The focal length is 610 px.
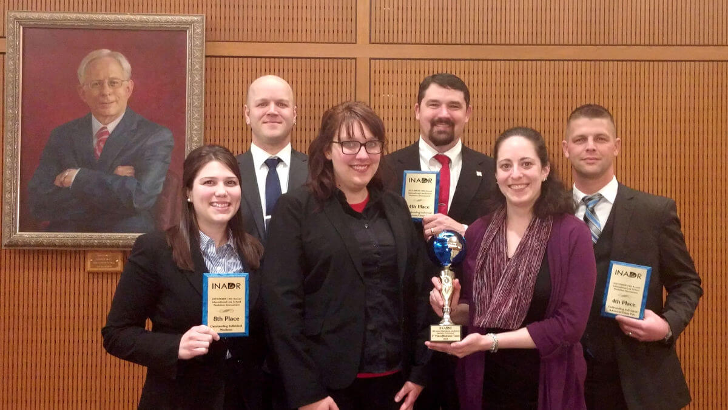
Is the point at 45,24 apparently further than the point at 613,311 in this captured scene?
Yes

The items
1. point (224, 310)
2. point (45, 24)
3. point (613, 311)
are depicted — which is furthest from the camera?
point (45, 24)

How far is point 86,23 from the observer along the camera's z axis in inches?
151

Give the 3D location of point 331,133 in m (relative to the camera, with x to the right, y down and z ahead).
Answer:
(-0.13, -0.29, 2.43)

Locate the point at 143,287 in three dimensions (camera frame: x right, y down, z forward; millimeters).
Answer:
(-837, 313, 2301)

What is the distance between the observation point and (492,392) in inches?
95.3

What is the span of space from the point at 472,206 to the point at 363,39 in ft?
4.83

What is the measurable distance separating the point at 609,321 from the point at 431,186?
1031 millimetres

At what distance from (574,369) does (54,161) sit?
328 centimetres

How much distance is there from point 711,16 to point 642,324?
2533 mm

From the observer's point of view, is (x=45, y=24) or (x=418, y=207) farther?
(x=45, y=24)

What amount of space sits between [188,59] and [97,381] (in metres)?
2.17

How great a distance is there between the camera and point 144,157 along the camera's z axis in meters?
3.87

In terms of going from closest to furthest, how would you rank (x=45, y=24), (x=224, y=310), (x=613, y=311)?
(x=224, y=310), (x=613, y=311), (x=45, y=24)

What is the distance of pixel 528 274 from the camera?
237 cm

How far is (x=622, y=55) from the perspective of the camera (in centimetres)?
402

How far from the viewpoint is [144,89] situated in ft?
12.7

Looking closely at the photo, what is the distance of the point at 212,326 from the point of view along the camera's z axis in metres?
2.20

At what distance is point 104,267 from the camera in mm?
3895

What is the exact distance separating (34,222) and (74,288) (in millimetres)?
491

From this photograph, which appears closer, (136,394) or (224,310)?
(224,310)

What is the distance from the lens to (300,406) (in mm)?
2221

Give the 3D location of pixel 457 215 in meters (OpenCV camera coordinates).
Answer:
(0.49, 0.05, 3.18)
